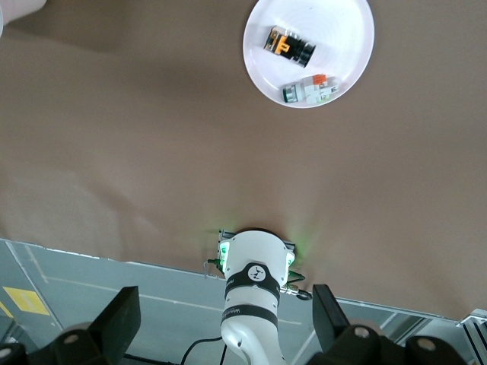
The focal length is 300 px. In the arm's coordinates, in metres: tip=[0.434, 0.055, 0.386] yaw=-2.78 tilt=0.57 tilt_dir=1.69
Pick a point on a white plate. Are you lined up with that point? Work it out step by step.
White plate: at (338, 26)
Where the gripper would land: (271, 73)
Offset right in the picture ≈ 0.093 m
Offset up in the picture ≈ 0.068 m
Picture right, in the arm's axes = (cos(yaw), sin(yaw)) = (cos(-2.78), sin(-2.78)) = (-0.935, -0.354)
Picture up, in the arm's axes = (-sin(yaw), cos(yaw)) = (0.354, -0.935)
Move = offset right · picture right + offset up · picture up = 0.093 · (-0.935, -0.354) + 0.068 · (0.354, -0.935) = (-0.063, -0.097) m
Goal = tip + move = (0.434, 0.055) + (-0.063, -0.097) = (0.371, -0.042) m
Distance to move = √((-0.063)² + (-0.097)²) = 0.116 m
Lined up (within 0.02 m)? 0.116 ≥ 0.02, so no
